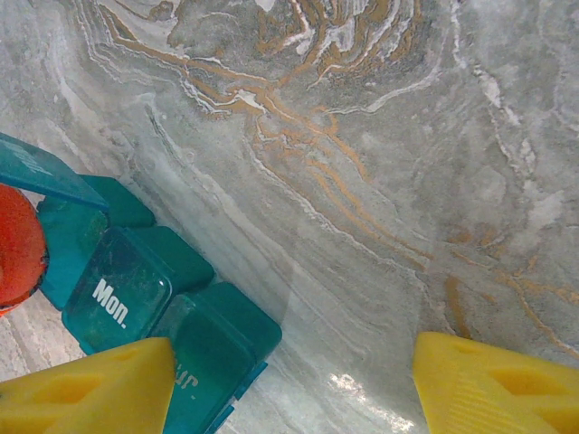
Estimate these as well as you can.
Which side would I find the containers at (137,289) on relative to my fingers, left or right?
(A) right
(B) left
-> B
What vertical offset, in the gripper frame, lies between the containers at (137,289) and the gripper's approach axis?
-> Up: 0.014 meters.
find the forward offset of the containers at (137,289) from the fingertips along the approach axis
-> 0.008 meters.
